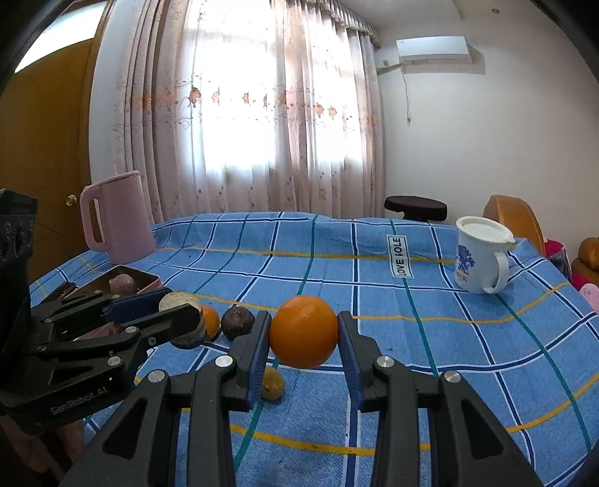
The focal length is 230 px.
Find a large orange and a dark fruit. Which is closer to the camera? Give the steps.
Large orange: at (304, 332), depth ≈ 10.3 cm
Dark fruit: at (236, 321), depth ≈ 23.1 cm
Compare the depths: 10.3 < 23.1
Closer to the camera: large orange
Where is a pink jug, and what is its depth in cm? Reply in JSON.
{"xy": [127, 242], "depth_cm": 43.5}
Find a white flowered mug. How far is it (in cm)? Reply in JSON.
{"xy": [483, 241], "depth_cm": 23.8}
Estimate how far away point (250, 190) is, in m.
1.337
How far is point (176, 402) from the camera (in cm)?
6.1
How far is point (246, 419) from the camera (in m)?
0.144
